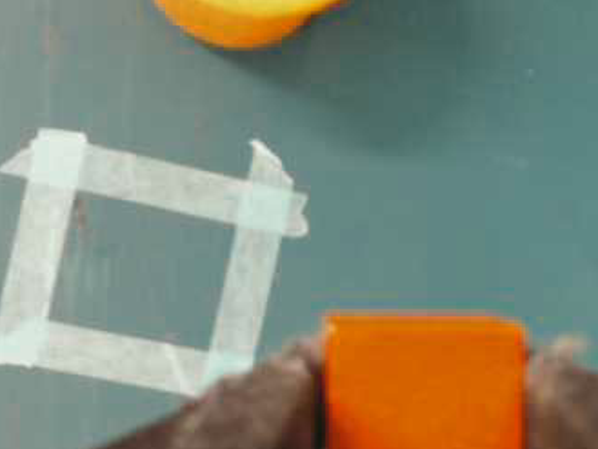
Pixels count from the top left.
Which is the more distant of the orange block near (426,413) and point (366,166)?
Point (366,166), it's more distant.
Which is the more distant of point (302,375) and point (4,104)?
Point (4,104), it's more distant.
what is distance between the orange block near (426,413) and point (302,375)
I get 0.017 m.
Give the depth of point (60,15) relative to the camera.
That's 0.294 m.
